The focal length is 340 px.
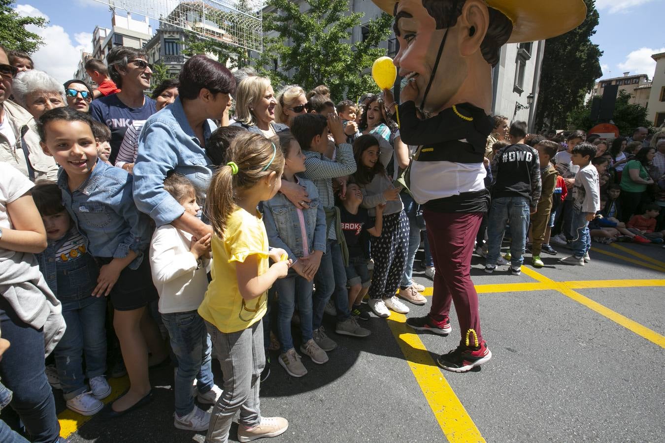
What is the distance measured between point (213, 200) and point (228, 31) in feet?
32.9

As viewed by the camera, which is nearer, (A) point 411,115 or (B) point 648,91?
(A) point 411,115

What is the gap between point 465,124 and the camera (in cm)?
218

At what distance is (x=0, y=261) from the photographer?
1.37 metres

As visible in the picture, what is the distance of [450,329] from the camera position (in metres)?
2.88

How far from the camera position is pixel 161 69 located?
88.5ft

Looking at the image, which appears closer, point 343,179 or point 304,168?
point 304,168

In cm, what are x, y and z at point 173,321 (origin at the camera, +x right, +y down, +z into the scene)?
(-82, 51, 173)

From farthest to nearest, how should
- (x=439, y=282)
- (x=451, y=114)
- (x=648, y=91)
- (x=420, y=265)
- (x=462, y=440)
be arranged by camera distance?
1. (x=648, y=91)
2. (x=420, y=265)
3. (x=439, y=282)
4. (x=451, y=114)
5. (x=462, y=440)

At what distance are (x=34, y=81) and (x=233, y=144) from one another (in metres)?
2.12

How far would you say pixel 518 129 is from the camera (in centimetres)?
434

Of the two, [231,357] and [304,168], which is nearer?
[231,357]

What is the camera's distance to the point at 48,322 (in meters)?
1.56

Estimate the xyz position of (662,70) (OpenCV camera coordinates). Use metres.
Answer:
(39.18, -17.99, 40.03)

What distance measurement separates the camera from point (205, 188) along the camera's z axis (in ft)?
6.21

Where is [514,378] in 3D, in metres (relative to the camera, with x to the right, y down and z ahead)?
(1.25, 1.08, 2.32)

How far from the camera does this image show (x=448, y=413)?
2006 mm

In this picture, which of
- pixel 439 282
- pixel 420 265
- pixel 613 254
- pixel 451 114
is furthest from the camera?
pixel 613 254

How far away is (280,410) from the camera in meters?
2.01

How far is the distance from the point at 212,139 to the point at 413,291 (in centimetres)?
252

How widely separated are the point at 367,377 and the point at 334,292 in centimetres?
73

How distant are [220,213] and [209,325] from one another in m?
0.57

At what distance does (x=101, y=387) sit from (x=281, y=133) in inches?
75.7
